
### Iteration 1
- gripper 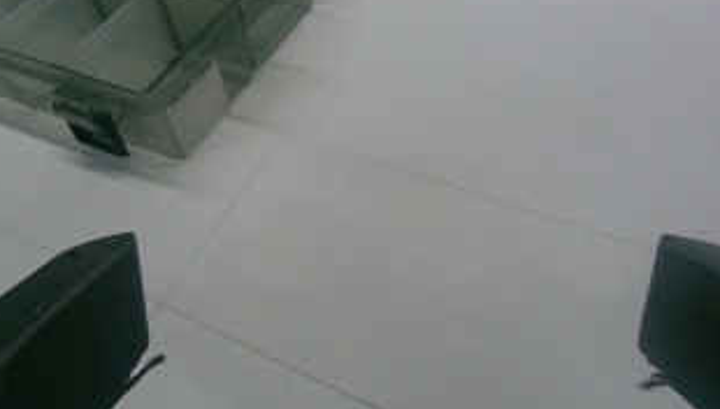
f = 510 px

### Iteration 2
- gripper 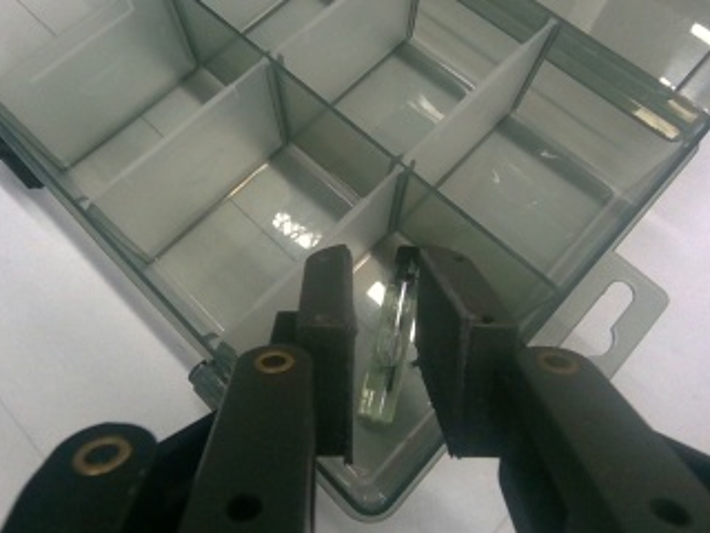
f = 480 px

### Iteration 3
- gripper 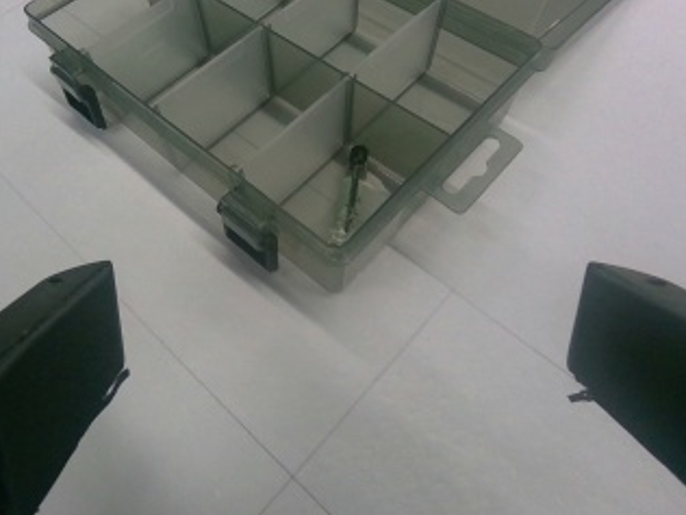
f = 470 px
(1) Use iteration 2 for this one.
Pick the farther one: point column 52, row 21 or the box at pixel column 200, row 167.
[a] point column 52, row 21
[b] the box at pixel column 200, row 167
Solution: [a]
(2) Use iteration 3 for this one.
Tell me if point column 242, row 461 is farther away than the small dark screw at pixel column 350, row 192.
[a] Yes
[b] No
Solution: [b]
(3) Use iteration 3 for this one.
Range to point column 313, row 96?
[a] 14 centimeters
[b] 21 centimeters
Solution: [b]
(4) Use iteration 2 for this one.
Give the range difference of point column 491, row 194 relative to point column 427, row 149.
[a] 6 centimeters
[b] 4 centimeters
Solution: [b]
